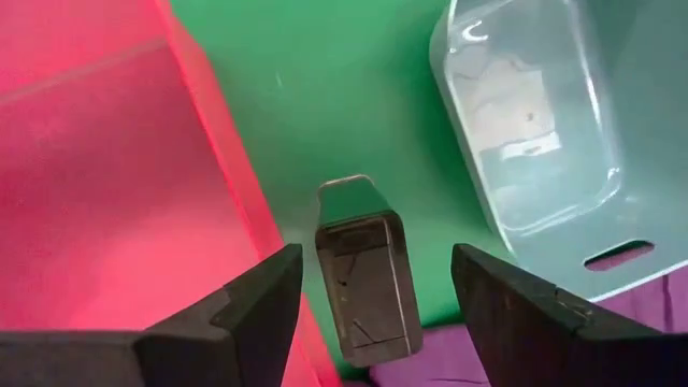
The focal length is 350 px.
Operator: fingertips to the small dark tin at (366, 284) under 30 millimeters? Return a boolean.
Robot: true
